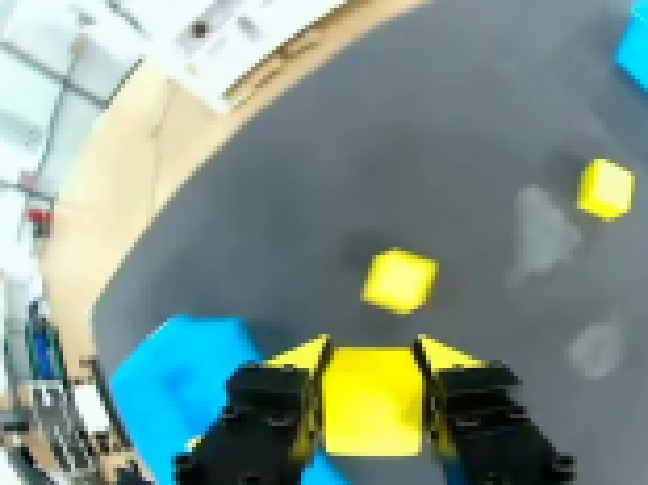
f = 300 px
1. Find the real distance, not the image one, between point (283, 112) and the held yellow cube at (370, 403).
around 26.2 centimetres
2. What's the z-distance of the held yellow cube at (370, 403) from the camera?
around 9.0 centimetres
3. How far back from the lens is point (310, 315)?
around 22.9 centimetres
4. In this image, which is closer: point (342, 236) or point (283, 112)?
point (342, 236)
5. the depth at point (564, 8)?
around 16.8 centimetres
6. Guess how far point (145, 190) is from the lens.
around 154.3 centimetres
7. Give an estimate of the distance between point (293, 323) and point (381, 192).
around 12.5 centimetres
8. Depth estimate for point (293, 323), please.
around 23.3 centimetres
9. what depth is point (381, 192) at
around 22.1 centimetres
